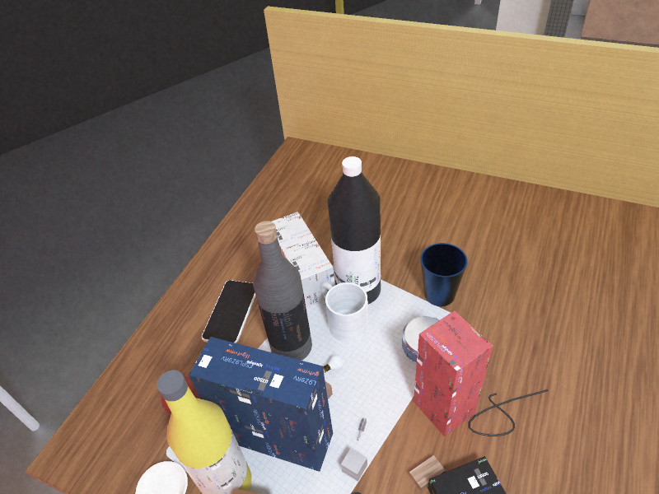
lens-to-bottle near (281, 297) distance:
81.9 cm
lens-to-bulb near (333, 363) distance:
92.3 cm
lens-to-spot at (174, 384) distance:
59.8 cm
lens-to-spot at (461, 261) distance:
98.0 cm
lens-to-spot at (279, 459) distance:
83.5 cm
